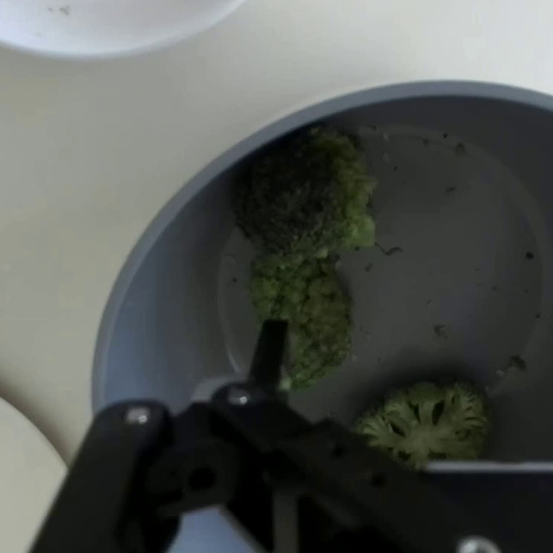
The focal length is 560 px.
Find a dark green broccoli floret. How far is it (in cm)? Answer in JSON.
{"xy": [303, 193], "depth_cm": 20.7}
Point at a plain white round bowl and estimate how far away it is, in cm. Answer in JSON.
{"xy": [48, 28], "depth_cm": 20.6}
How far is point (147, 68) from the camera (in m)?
0.24
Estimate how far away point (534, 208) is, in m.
0.26
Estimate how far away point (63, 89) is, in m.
0.25
